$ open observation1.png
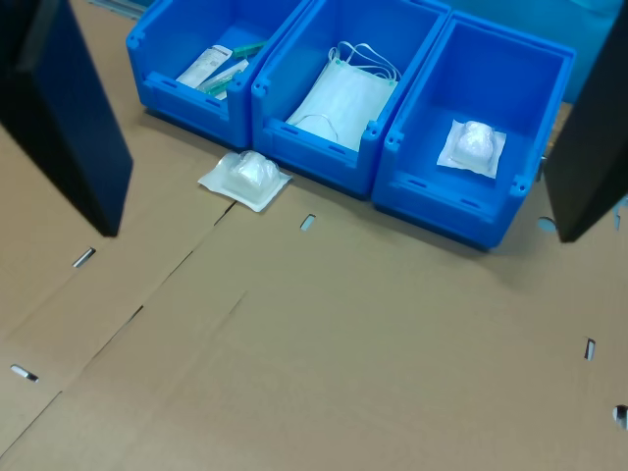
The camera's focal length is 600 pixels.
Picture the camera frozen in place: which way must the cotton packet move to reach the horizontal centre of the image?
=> Left
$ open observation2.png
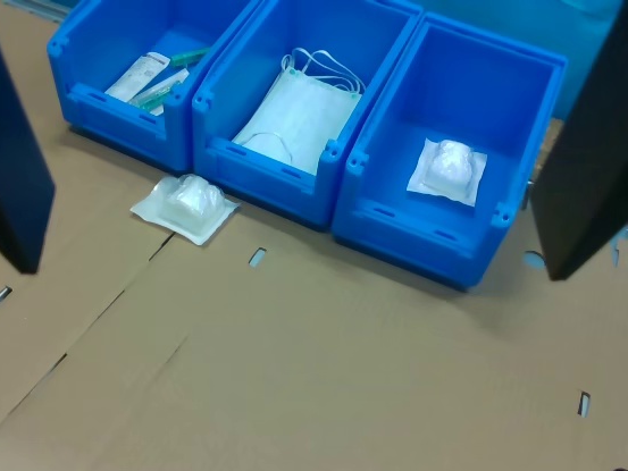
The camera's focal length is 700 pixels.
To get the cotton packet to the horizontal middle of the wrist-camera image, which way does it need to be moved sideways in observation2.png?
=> Right
